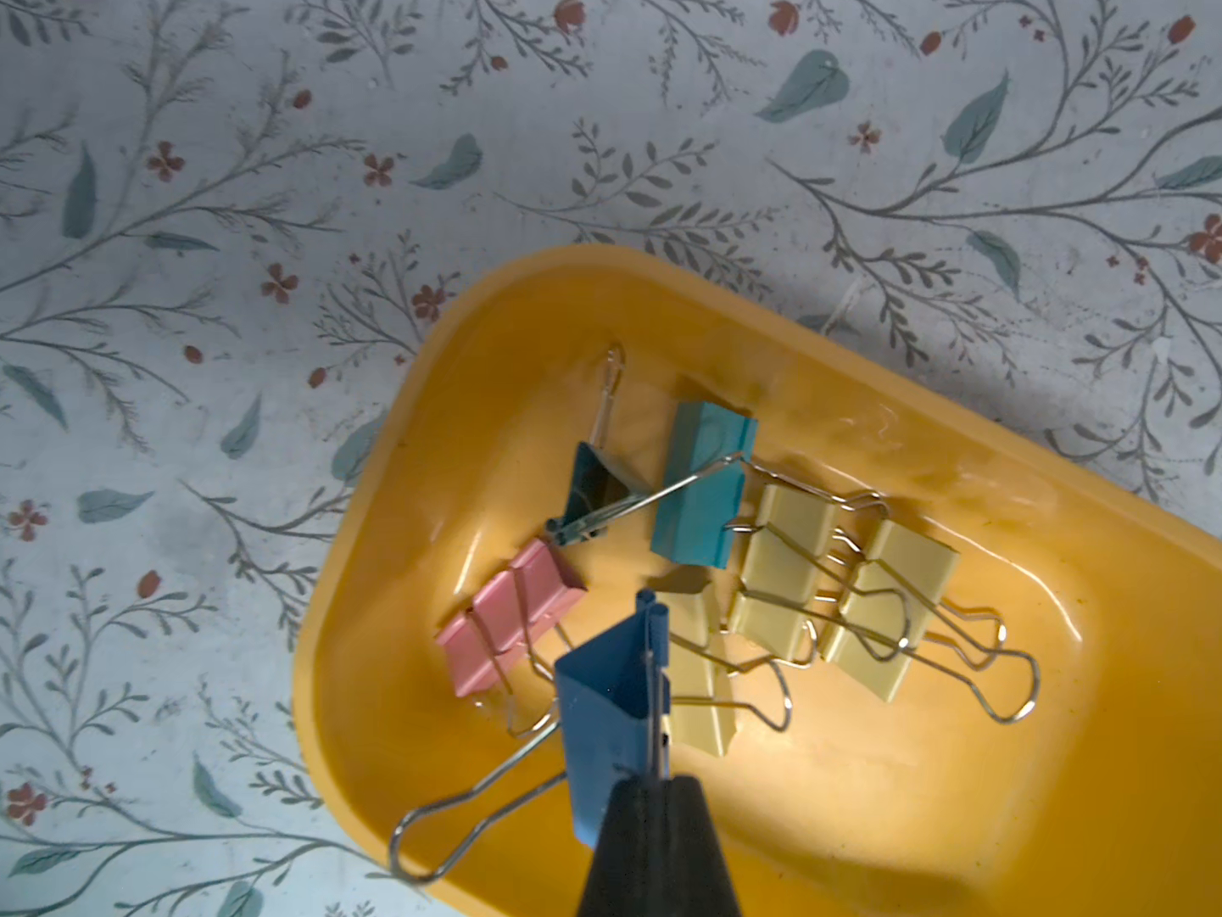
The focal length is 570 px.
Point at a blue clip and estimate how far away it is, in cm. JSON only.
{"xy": [713, 433], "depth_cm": 18.8}
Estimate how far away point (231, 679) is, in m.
0.219
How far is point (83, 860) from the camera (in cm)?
22.3
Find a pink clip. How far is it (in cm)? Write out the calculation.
Location: (538, 588)
Edge pixels: (450, 674), (563, 561)
Apparent span = sqrt((563 - 450)^2 + (674 - 561)^2) = 160 px
Physical span: about 5.3 cm
Distance from the camera = focal length * physical span / apparent span = 570 * 5.3 / 160 = 18.9 cm
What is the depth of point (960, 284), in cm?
20.2
